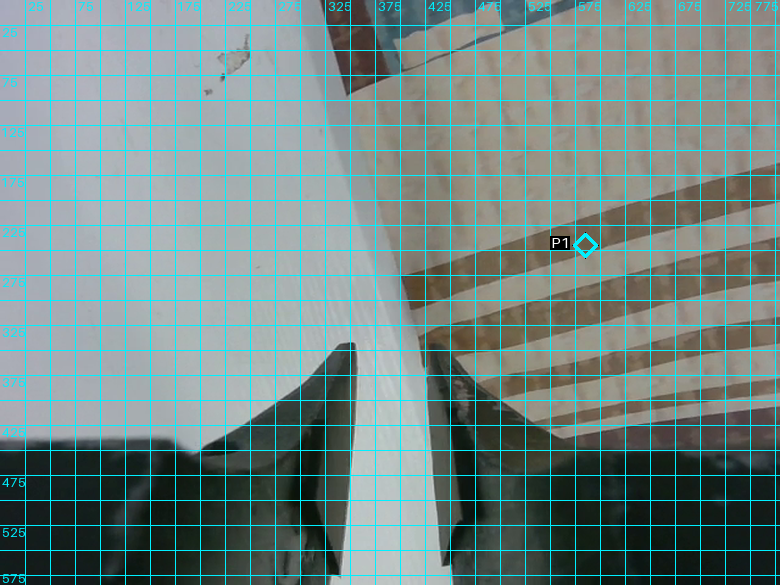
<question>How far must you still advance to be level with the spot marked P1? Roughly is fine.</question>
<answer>0.03 meters</answer>
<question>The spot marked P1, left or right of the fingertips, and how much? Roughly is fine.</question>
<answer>0.07 meters to the right</answer>
